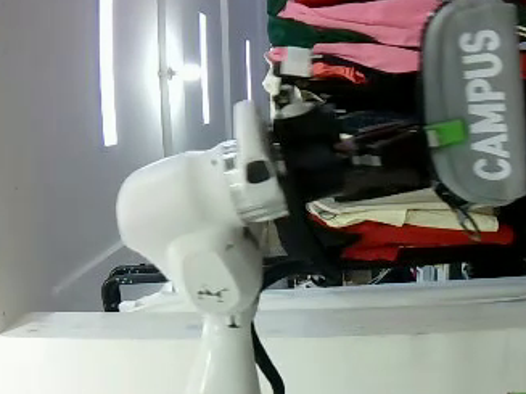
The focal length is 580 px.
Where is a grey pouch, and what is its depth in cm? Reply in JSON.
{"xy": [473, 94], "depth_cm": 53.6}
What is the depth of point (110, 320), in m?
2.020
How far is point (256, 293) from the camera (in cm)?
59.8
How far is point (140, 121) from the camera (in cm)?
354.4
